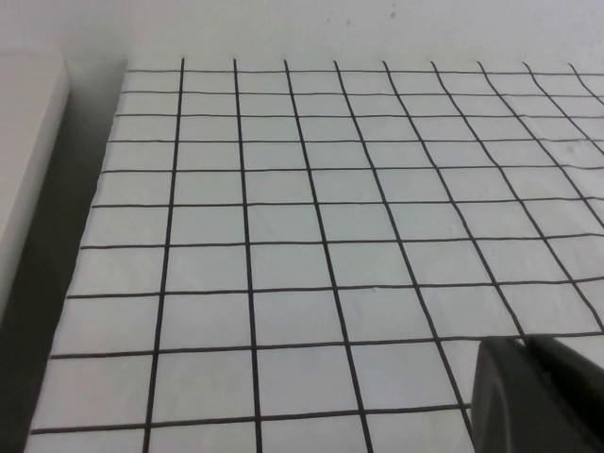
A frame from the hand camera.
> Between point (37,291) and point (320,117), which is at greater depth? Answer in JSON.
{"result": "point (37,291)"}
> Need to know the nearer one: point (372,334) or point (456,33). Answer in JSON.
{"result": "point (372,334)"}
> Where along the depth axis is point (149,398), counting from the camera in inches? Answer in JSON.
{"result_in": 10.6}
